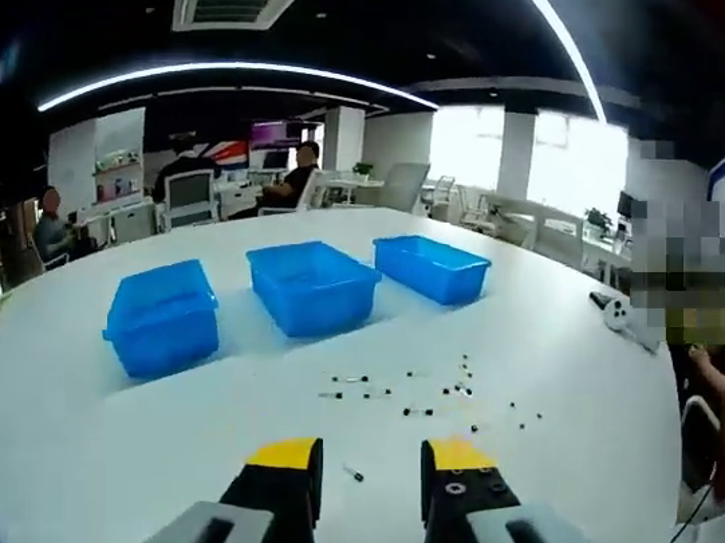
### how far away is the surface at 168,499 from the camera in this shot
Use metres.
Looks like 0.100 m.

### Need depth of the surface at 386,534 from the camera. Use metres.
Approximately 0.104 m.

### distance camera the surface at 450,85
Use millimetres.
3441 mm or so.

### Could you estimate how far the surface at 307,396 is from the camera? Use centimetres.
Estimated at 20.9 cm.

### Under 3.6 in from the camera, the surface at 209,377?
no

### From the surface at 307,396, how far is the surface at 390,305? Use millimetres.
I get 194 mm.

